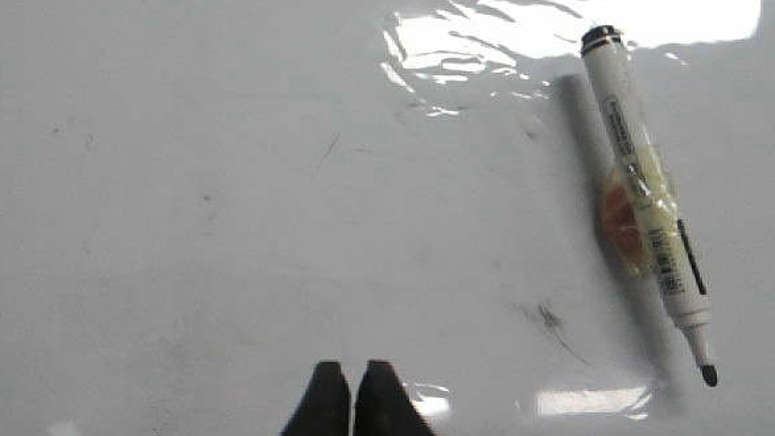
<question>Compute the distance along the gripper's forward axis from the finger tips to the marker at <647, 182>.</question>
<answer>About 133mm</answer>
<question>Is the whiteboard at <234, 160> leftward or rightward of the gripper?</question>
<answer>Left</answer>
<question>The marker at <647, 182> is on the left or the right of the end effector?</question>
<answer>Right</answer>
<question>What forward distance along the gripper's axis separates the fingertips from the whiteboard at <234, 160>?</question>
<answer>About 161mm</answer>
